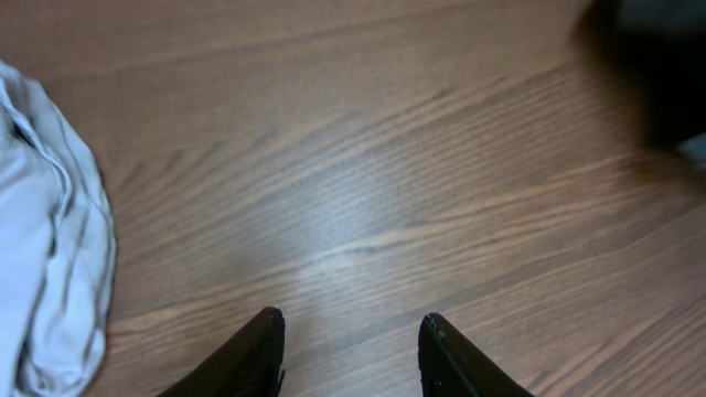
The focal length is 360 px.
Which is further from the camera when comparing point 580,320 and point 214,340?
point 580,320

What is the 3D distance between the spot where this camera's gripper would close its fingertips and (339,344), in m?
0.219

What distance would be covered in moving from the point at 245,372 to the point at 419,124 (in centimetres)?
32.1

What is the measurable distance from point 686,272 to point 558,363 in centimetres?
18.2

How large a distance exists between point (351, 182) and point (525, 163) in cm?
18.4

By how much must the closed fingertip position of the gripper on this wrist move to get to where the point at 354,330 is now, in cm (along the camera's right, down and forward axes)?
(0.1, 7.6, 20.5)

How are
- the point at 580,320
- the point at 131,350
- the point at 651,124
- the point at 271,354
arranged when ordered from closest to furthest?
1. the point at 271,354
2. the point at 131,350
3. the point at 580,320
4. the point at 651,124

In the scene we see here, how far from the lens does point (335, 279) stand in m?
0.307

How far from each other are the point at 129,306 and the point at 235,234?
95 mm

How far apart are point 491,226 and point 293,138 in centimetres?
20.5

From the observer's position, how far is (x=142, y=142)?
30.5 centimetres

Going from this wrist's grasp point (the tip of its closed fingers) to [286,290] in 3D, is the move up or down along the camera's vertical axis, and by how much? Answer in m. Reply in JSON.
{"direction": "down", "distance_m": 0.042}

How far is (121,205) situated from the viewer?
0.954ft

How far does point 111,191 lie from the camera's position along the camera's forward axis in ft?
0.958

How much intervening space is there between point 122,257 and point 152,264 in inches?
0.92

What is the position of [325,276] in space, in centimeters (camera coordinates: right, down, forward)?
(-2.5, 6.5, 30.6)

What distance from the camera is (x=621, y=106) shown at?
0.406m

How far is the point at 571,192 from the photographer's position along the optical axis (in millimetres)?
368

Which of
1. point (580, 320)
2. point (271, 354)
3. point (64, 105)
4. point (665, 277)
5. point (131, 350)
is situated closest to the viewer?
point (271, 354)

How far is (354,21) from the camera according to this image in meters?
0.369

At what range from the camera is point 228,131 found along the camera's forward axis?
32.0 cm

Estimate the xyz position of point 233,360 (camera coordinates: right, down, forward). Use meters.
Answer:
(-0.022, 0.029, 0.064)

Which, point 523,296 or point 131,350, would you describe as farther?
point 523,296

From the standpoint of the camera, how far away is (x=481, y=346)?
31.6 centimetres

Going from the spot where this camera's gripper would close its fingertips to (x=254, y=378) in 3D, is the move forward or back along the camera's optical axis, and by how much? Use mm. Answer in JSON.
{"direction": "back", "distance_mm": 25}

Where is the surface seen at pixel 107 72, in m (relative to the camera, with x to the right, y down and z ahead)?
(-0.219, -0.113, 0.313)
